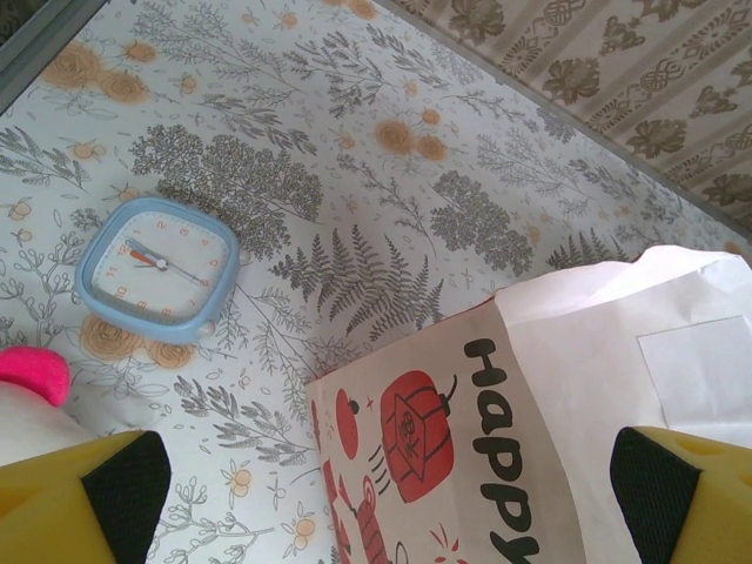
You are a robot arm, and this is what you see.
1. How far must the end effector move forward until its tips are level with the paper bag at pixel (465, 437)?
Around 3.6 cm forward.
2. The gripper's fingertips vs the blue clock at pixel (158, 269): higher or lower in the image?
In the image, the gripper's fingertips appear lower than the blue clock at pixel (158, 269).
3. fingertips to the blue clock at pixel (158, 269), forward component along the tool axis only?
21.3 cm along the approach axis.
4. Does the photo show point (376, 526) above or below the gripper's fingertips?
Point (376, 526) appears below the gripper's fingertips in the photo.
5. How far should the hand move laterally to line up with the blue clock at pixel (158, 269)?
My estimate is 15.4 cm to the left.
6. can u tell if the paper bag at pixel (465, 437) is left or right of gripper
Pretty sure it's right.
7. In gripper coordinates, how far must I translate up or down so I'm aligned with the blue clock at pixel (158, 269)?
Move 5.6 cm down.
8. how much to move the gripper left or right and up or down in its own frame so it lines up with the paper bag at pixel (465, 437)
Move 2.4 cm to the right and 3.2 cm down.
